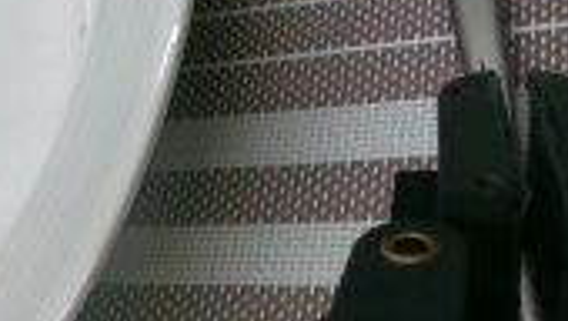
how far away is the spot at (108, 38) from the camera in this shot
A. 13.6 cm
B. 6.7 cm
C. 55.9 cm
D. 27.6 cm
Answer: A. 13.6 cm
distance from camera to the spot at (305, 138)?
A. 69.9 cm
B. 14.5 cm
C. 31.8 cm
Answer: B. 14.5 cm
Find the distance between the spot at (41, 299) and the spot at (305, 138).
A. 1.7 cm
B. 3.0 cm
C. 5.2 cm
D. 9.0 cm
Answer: C. 5.2 cm
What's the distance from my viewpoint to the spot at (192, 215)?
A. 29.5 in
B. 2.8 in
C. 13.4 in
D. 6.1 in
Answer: D. 6.1 in
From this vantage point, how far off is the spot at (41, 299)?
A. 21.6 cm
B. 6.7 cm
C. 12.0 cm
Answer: C. 12.0 cm
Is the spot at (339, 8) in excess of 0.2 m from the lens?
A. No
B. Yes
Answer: A. No
